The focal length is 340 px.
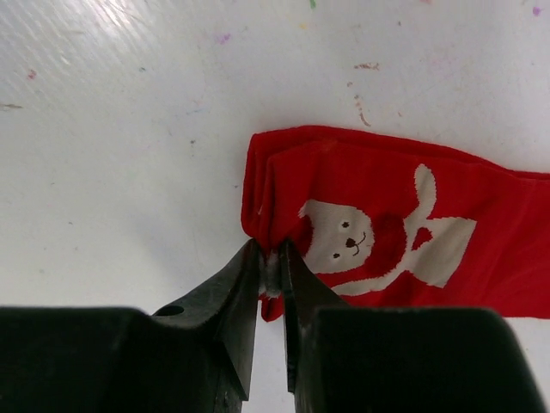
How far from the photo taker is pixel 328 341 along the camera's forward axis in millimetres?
32

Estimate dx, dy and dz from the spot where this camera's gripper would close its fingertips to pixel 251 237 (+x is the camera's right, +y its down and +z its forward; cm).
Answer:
(-0.8, -0.5, -0.3)

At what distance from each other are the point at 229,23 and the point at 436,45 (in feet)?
0.239

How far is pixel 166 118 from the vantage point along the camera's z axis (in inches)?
4.80

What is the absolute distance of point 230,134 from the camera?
0.418 ft

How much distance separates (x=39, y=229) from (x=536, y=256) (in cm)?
22.8

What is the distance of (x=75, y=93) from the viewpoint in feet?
0.377

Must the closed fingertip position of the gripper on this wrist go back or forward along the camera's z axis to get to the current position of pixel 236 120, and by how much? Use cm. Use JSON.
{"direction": "back", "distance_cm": 2.4}

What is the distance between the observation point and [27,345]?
0.032 m

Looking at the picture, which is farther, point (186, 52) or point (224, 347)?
point (186, 52)

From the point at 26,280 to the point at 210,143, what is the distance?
0.356ft

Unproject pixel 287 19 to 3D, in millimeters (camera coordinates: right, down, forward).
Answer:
(2, -61, 110)

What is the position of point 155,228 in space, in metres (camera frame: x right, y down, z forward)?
(-0.054, 0.010, 0.144)

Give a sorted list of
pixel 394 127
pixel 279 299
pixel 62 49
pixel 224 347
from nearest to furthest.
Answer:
pixel 224 347
pixel 62 49
pixel 394 127
pixel 279 299

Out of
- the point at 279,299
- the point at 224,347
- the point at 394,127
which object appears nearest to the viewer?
the point at 224,347

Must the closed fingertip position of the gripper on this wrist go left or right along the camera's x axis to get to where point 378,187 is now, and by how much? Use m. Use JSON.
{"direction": "right", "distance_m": 0.045}

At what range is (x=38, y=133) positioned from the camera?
12.0 centimetres

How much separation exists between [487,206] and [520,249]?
3.5 centimetres

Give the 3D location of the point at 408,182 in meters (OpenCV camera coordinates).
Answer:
(0.052, -0.009, 0.139)

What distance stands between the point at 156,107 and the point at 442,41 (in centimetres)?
10.4

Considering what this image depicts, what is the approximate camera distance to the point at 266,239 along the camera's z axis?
0.139 meters

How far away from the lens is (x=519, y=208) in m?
0.147

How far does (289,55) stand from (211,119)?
0.035 metres

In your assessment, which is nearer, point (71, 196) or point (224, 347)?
point (224, 347)

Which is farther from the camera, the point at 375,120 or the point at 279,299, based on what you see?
the point at 279,299

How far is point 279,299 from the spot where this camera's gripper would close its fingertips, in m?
0.026

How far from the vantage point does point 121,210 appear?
5.46 inches
